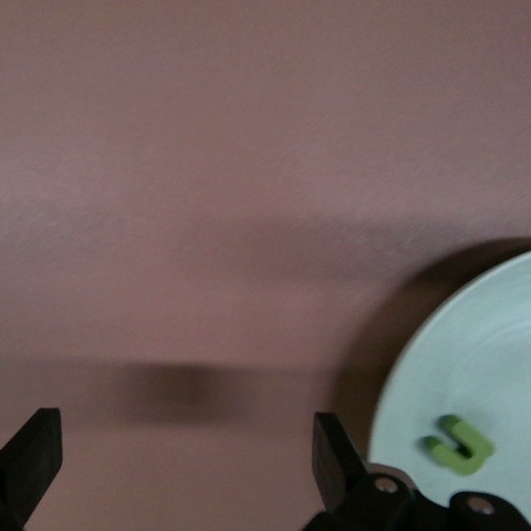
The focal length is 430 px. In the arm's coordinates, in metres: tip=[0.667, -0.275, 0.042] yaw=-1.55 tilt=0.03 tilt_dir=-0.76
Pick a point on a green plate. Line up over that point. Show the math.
Green plate: at (509, 354)
Spot straight below the gripper: (191, 390)
Offset right in the picture ≈ 0.154 m
Offset up in the picture ≈ 0.016 m
Picture right, in the arm's axes = (cos(yaw), sin(yaw)) = (cos(-1.55), sin(-1.55)) = (0.021, -1.000)
Picture up, in the arm's axes = (-sin(yaw), cos(yaw)) = (1.000, 0.021)
Move = offset right × picture right + offset up × picture up = 0.154 × (0.021, -1.000) + 0.016 × (1.000, 0.021) = (0.019, -0.154) m
New position = tip + move = (0.667, -0.275) + (0.019, -0.154) = (0.686, -0.429) m
Distance to move = √(0.019² + (-0.154)²) = 0.155 m
Already lined up (within 0.02 m)? 0.155 ≥ 0.02, so no
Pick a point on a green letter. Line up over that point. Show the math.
Green letter: at (459, 445)
Spot straight below the gripper: (191, 390)
Offset right in the picture ≈ 0.130 m
Offset up in the picture ≈ -0.029 m
Picture right, in the arm's axes = (cos(yaw), sin(yaw)) = (cos(-1.55), sin(-1.55)) = (0.021, -1.000)
Picture up, in the arm's axes = (-sin(yaw), cos(yaw)) = (1.000, 0.021)
Move = offset right × picture right + offset up × picture up = 0.130 × (0.021, -1.000) + (-0.029) × (1.000, 0.021) = (-0.026, -0.131) m
New position = tip + move = (0.667, -0.275) + (-0.026, -0.131) = (0.641, -0.406) m
Distance to move = √((-0.026)² + (-0.131)²) = 0.134 m
Already lined up (within 0.02 m)? 0.134 ≥ 0.02, so no
